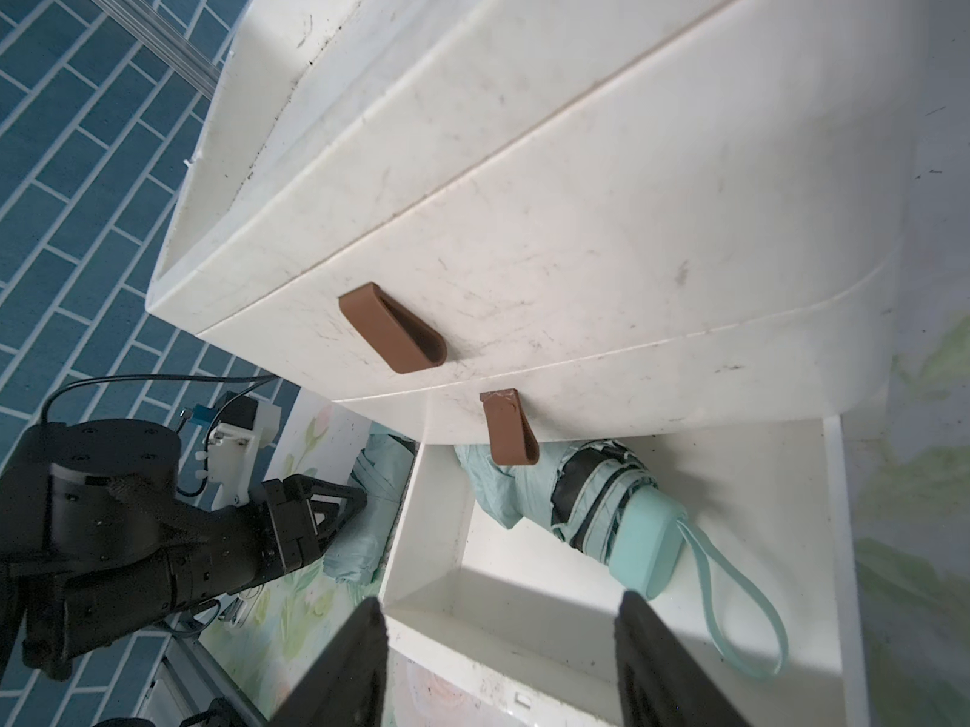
Pointing the fingers straight at the brown handle at (408, 344) calls for a shift of 29 millimeters left and 34 millimeters up.
The horizontal offset in the image from the tool tip to the bottom drawer at (497, 604) is 4 millimeters right.
Moving straight along its axis, the tool tip reaches the level of the bottom drawer at (497, 604) after 134 millimeters.
The range from the camera to the brown handle at (408, 344) is 140 millimeters.
